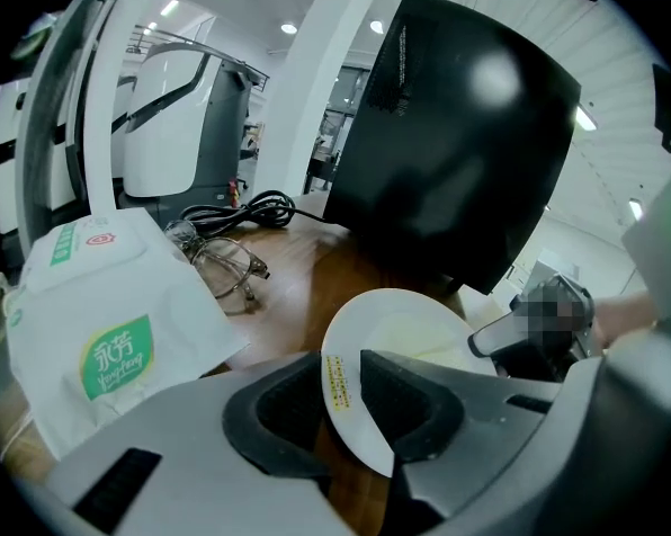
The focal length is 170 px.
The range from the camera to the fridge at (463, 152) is 20.1 cm.
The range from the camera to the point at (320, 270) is 23.5 cm.
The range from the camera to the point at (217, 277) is 17.1 cm.
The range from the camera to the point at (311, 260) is 24.6 cm.
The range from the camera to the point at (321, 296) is 20.1 cm.
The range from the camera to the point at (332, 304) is 19.8 cm.
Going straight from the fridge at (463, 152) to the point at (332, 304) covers 30.8 cm.
